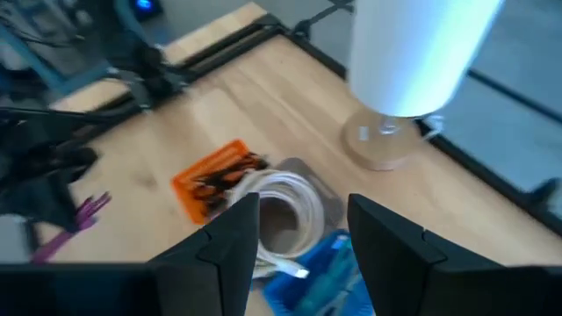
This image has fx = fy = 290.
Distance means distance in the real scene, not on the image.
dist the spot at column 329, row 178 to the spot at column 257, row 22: 518 millimeters.
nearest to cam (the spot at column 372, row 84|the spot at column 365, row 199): The spot at column 365, row 199.
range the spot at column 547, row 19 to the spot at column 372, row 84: 2449 millimeters.
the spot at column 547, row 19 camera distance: 1936 millimeters.
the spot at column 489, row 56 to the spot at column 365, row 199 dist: 2266 millimeters.
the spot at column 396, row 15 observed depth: 294 millimeters.
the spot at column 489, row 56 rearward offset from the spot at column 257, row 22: 1013 millimeters.
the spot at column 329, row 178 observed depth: 552 millimeters.
